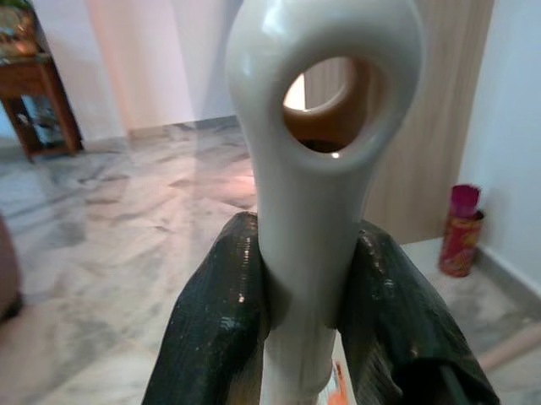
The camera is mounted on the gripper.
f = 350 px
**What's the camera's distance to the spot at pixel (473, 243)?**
In camera coordinates, the spot at pixel (473, 243) has a depth of 105.1 cm.

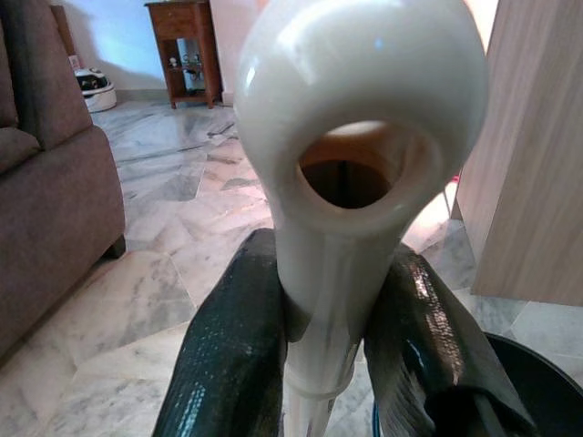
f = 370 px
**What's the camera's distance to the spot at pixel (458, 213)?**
In camera coordinates, the spot at pixel (458, 213) has a depth of 128.8 cm.

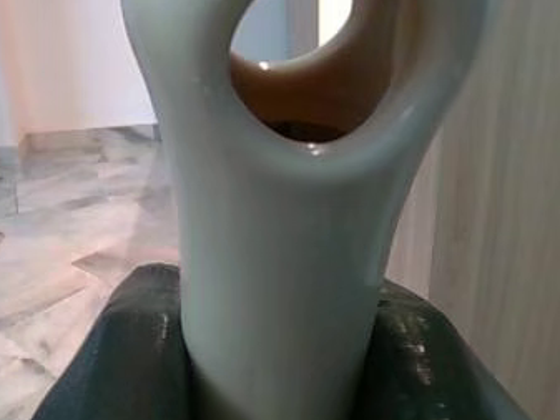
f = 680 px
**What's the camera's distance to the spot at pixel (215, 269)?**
In camera coordinates, the spot at pixel (215, 269) has a depth of 6.3 cm.

